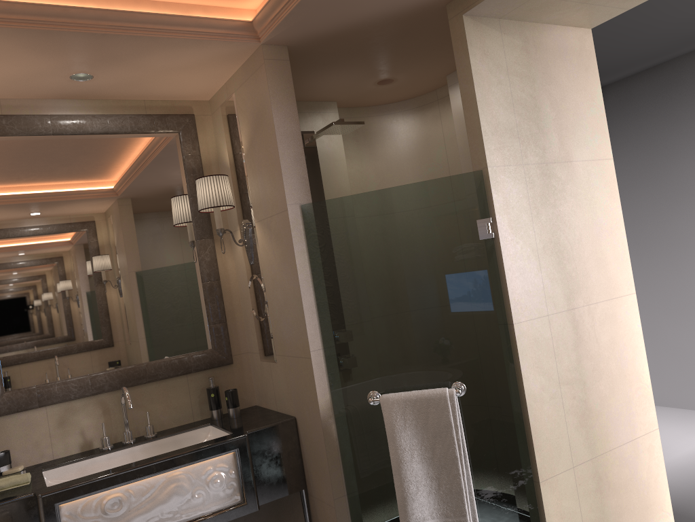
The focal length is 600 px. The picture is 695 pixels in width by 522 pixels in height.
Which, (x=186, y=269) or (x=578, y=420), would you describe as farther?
(x=186, y=269)

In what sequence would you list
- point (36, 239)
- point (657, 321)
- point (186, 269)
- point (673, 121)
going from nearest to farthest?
point (36, 239), point (186, 269), point (673, 121), point (657, 321)

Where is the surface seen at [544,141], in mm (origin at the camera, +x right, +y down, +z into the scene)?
(847, -512, 2585)

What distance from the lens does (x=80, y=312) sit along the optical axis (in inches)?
110

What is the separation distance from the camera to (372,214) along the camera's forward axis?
5875mm

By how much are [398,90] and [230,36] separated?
1.35 m

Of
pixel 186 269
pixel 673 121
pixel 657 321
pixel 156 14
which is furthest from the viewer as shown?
pixel 657 321

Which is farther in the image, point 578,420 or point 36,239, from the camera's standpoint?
point 36,239

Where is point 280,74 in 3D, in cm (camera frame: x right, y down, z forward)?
(-29, -81, 262)

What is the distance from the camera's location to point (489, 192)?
241 centimetres

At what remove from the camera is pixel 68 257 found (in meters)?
2.79

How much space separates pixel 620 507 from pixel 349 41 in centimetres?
237

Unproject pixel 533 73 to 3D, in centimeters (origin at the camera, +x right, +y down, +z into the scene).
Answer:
(80, -81, 259)

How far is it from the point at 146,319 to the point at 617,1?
2557 millimetres

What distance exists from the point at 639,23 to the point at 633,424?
234 cm

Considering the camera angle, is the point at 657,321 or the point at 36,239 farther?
the point at 657,321

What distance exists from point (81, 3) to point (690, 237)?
14.1ft

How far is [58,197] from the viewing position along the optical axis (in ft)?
9.15

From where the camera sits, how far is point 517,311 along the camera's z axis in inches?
94.8

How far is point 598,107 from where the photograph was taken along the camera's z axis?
2.79 metres

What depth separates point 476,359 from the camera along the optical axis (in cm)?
556

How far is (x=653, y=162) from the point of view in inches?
184

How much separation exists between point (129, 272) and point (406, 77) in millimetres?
1818
